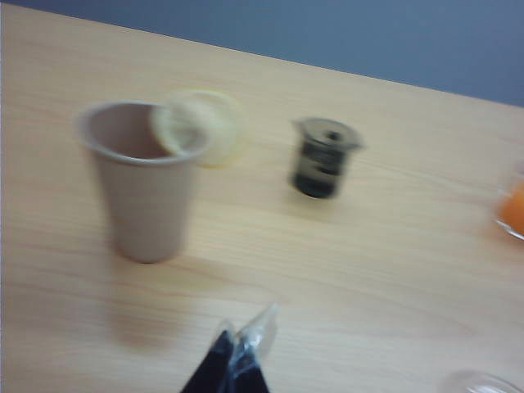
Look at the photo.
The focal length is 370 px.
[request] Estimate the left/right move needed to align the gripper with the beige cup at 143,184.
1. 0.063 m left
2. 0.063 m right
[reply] 1
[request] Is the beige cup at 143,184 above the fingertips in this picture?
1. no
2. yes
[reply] 2
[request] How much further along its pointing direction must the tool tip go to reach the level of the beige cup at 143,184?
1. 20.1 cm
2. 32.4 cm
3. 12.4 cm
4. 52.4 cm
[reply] 3
